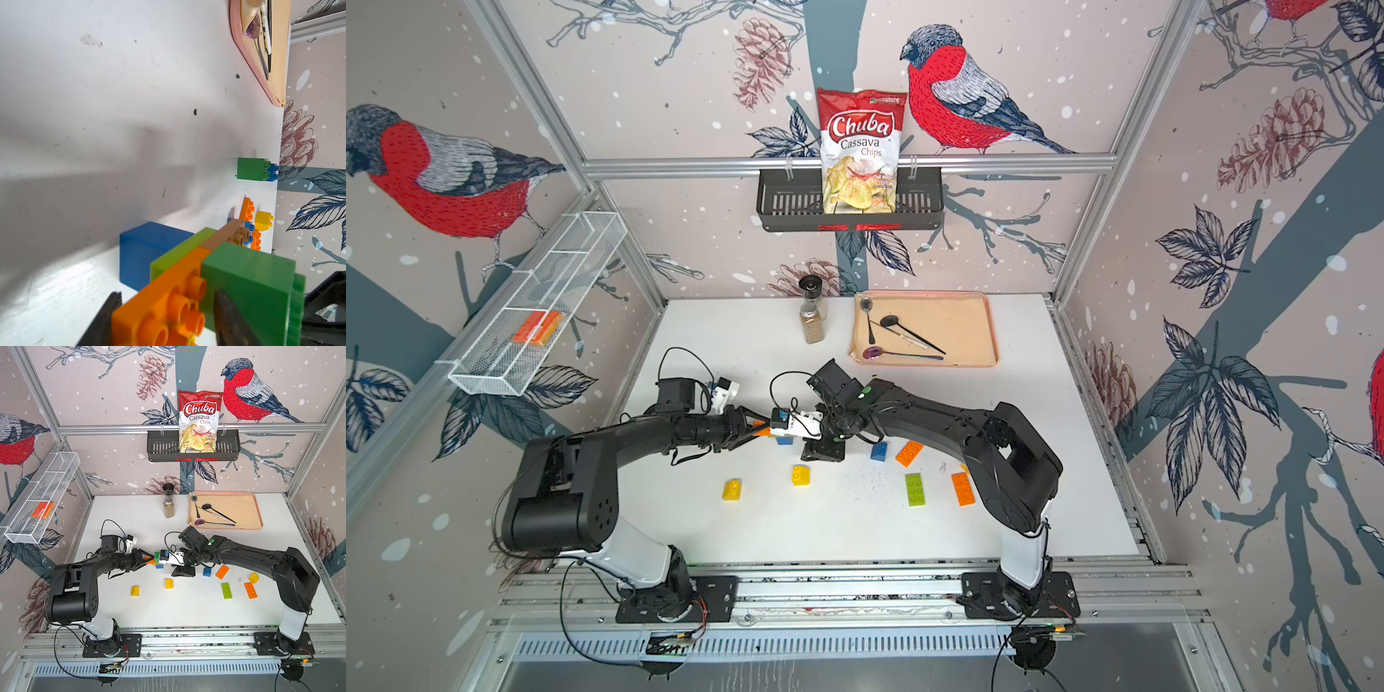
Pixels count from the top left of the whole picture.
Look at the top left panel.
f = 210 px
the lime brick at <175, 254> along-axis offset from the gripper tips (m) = 0.02
